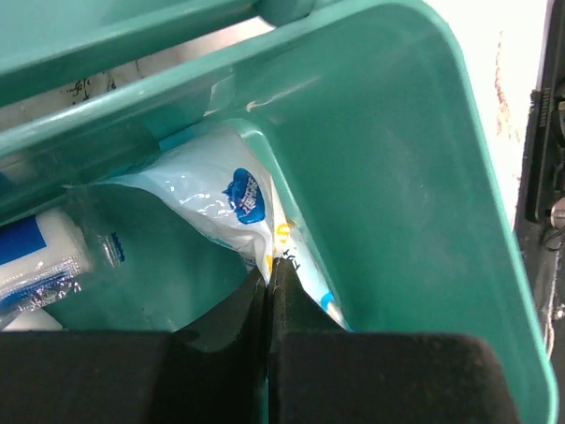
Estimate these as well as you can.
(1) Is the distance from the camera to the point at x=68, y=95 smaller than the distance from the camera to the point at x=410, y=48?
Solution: No
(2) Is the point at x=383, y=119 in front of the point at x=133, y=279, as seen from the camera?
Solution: Yes
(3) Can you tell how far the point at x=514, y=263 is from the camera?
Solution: 10.9 centimeters
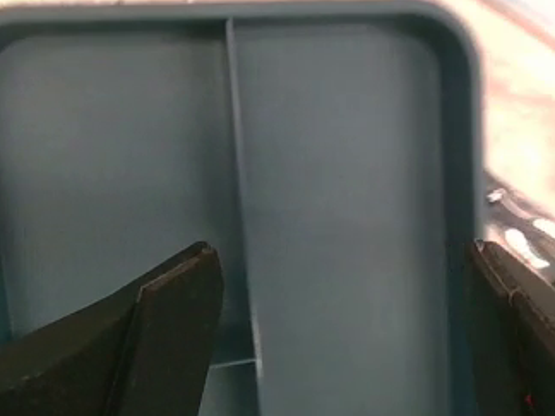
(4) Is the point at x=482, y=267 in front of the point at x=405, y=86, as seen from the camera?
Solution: Yes
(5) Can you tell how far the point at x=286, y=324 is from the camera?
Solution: 23.2 centimeters
